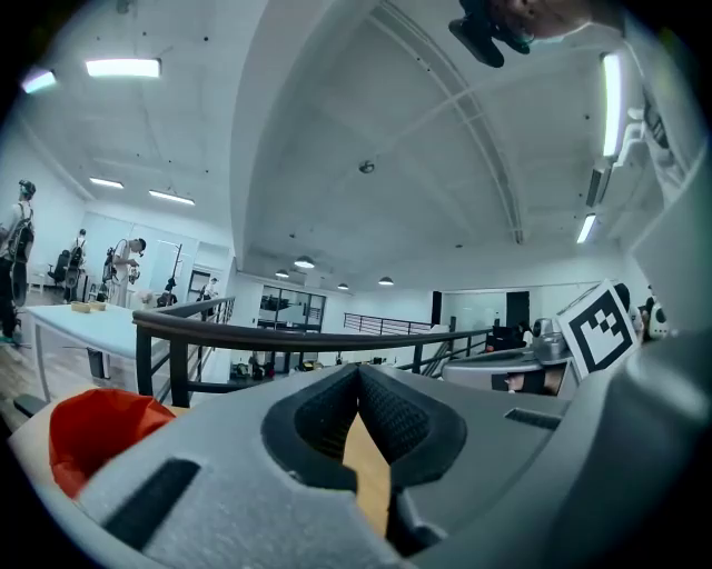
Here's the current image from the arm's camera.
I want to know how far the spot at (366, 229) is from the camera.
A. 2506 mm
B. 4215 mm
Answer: B
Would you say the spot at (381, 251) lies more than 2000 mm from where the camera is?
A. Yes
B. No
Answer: A
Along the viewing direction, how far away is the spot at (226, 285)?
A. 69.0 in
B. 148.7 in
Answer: B
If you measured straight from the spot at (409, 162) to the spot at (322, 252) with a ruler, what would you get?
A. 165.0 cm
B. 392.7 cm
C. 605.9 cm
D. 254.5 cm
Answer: B
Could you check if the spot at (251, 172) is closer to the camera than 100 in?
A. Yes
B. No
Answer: A
